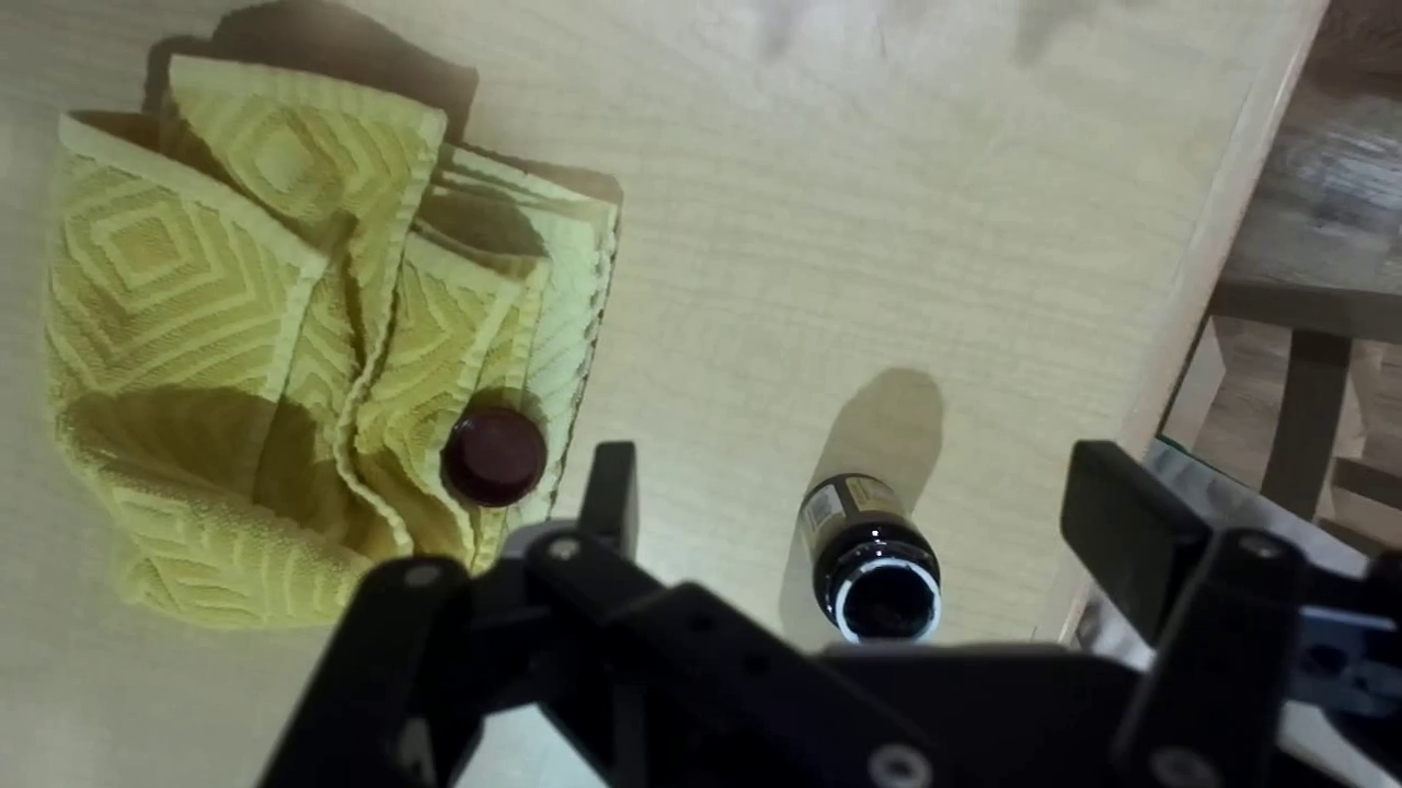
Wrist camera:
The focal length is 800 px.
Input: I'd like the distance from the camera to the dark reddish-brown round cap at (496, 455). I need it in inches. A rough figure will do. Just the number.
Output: 13
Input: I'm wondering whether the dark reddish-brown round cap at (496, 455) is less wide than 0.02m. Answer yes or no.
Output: No
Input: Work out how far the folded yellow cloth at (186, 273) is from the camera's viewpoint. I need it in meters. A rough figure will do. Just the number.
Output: 0.30
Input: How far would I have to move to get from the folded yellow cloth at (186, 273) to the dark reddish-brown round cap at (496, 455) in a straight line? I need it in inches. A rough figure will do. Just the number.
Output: 5
